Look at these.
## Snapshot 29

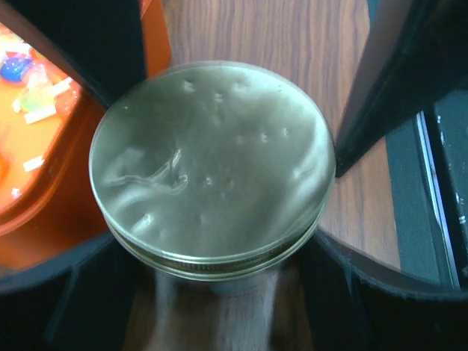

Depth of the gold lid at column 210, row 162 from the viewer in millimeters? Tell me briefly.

Estimated at 95 millimeters.

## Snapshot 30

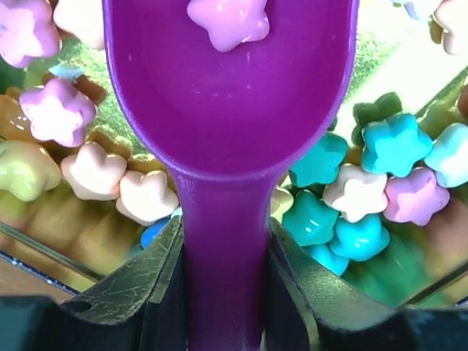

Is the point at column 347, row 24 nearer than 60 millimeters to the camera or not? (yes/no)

No.

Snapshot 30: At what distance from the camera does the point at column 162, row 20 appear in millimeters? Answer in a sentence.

The point at column 162, row 20 sits about 110 millimeters away.

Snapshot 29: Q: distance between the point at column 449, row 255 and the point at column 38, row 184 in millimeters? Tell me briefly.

About 192 millimeters, straight-line.

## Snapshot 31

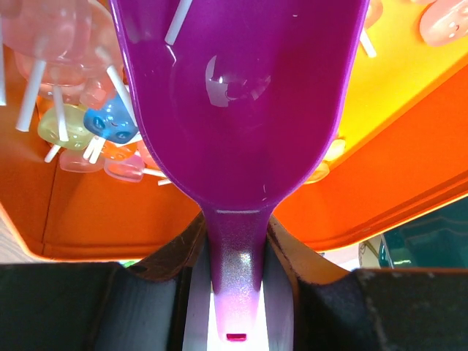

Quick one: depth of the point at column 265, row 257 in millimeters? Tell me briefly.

113 millimeters.

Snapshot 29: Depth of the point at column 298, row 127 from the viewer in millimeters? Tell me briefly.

Approximately 100 millimeters.

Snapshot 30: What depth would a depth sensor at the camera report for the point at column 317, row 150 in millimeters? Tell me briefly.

144 millimeters from the camera.

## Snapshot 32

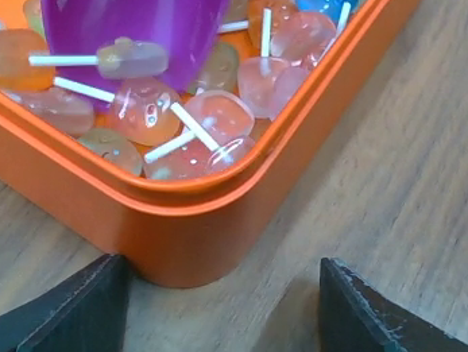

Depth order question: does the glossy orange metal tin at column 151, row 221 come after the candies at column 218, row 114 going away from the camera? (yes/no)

No.

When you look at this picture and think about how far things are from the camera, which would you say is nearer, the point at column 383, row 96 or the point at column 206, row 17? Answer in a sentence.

The point at column 206, row 17 is closer to the camera.

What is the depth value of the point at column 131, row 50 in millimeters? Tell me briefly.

About 162 millimeters from the camera.

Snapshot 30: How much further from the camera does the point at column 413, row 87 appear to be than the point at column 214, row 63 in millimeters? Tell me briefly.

Just about 34 millimeters.

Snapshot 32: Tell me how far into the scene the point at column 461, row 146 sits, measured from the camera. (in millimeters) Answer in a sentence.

That's 184 millimeters.

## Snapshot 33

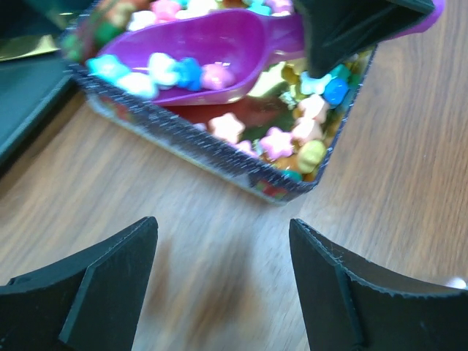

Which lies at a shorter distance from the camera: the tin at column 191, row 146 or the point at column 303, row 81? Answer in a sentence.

The tin at column 191, row 146 is closest.

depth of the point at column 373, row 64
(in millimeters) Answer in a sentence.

Its depth is about 257 millimeters.

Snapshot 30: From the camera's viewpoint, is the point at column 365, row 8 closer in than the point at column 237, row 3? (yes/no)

No.

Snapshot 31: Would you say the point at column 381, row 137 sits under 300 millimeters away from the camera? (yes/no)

Yes.

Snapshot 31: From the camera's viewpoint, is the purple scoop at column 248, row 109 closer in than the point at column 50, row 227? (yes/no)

Yes.

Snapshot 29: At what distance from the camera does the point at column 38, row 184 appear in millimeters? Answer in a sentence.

It's about 102 millimeters away.

